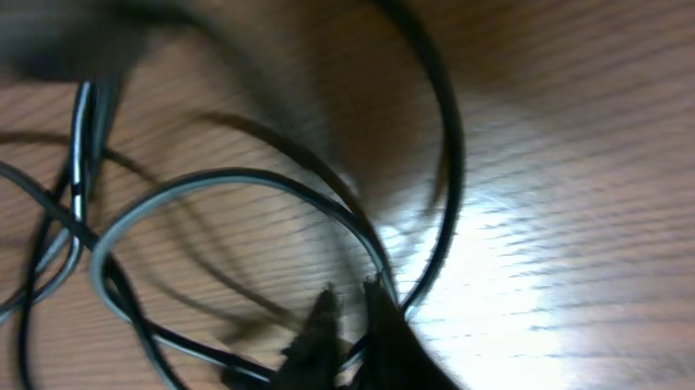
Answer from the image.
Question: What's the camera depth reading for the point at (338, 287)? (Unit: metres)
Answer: 0.133 m.

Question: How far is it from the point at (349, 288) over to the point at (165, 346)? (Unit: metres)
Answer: 0.103 m.

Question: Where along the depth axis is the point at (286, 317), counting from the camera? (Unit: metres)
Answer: 0.145 m.

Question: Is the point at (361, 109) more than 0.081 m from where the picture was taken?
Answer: Yes.

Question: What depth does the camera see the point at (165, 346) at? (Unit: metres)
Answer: 0.169 m.

